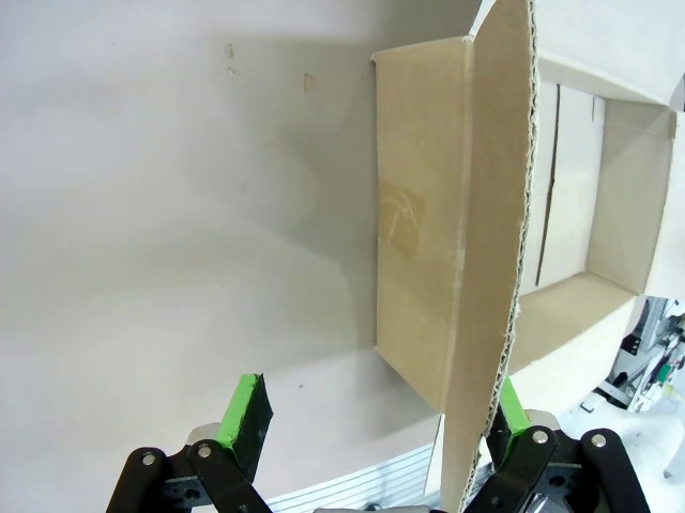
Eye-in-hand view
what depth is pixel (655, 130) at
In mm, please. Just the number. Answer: 332
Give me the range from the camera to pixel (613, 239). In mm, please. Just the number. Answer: 425
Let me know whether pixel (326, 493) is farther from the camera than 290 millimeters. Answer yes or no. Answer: yes
